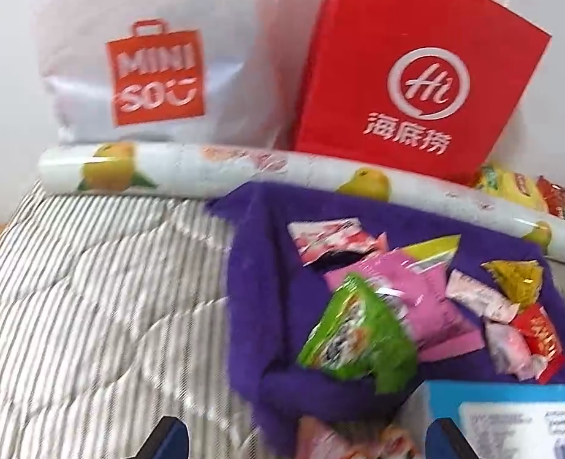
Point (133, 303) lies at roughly 10.7 inches from the camera.
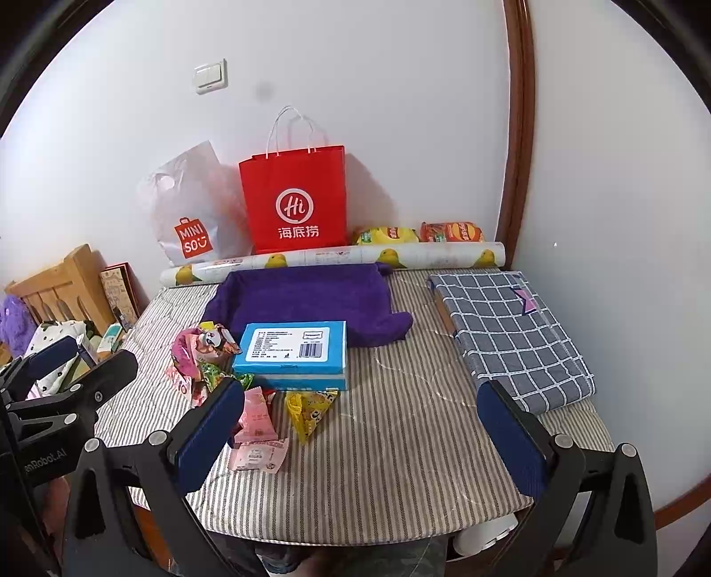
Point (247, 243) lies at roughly 25.0 inches from the camera.
